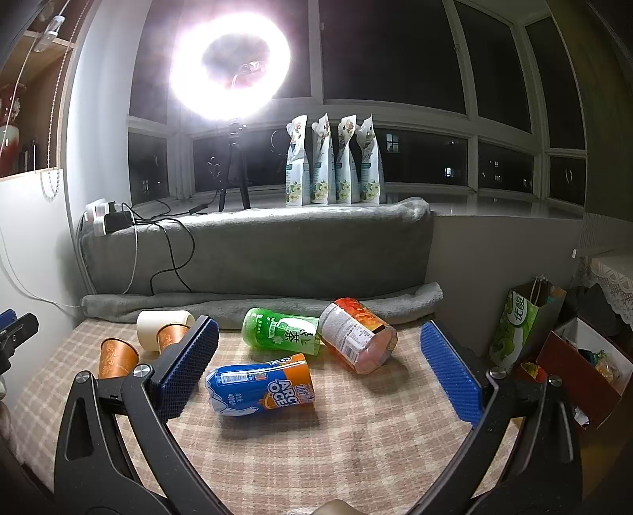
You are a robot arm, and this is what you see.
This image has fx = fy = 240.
Tell me how far into the scene the spot at pixel (175, 318) sits, measured from the camera.
A) 170 mm
B) 333 mm
C) 86 mm
D) 44 mm
B)
quick q: the spot at pixel (496, 153) farther from cam than the spot at pixel (356, 378)?
A) Yes
B) No
A)
Are the camera and the green tea bottle @ (283, 331) separated by more than 600 mm?
A) Yes
B) No
B)
Hey, which is nearer the camera, the spot at pixel (243, 250) or the red-labelled jar @ (354, 337)?
A) the red-labelled jar @ (354, 337)
B) the spot at pixel (243, 250)
A)
